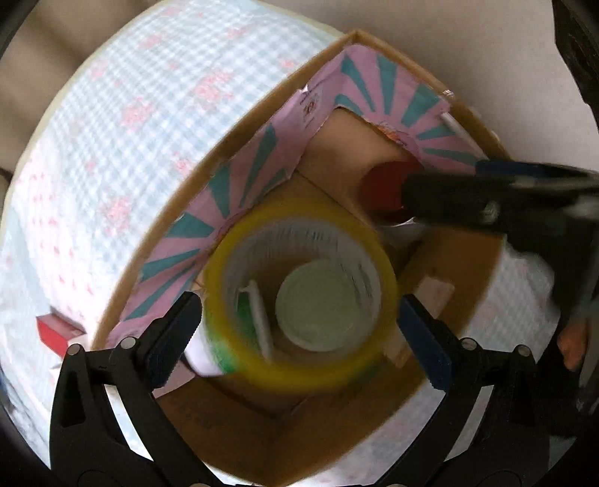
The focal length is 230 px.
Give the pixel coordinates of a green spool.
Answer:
(245, 311)

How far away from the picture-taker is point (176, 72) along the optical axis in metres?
0.207

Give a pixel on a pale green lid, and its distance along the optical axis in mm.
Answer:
(324,304), 151 mm

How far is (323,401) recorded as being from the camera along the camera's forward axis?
0.486 feet

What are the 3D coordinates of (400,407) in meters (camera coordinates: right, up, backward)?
(0.057, -0.100, -0.093)

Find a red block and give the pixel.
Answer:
(54,332)

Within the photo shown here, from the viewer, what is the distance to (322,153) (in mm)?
200

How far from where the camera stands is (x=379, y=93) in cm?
14.5

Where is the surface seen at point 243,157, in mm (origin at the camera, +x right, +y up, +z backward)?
(-33, 43, -127)

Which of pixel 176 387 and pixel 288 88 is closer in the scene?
pixel 288 88

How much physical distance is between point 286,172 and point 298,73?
8.9 centimetres

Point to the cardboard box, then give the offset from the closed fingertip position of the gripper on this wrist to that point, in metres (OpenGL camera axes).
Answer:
(225, 157), offset (-0.039, 0.074, 0.016)

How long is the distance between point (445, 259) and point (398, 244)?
0.050 m

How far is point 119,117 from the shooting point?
201 millimetres

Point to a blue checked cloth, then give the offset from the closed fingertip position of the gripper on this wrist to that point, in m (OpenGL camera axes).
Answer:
(124, 124), offset (-0.216, 0.167, -0.070)

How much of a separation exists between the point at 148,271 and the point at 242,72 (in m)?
0.223

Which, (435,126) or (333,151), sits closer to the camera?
(435,126)

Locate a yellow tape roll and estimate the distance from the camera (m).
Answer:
(300,296), 0.153 m

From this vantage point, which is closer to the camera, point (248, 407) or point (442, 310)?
point (442, 310)

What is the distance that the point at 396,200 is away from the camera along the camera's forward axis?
0.159 meters

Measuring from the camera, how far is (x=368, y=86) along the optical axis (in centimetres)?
14.6

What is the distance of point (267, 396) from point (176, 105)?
0.316 metres

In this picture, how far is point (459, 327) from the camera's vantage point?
10.0 cm
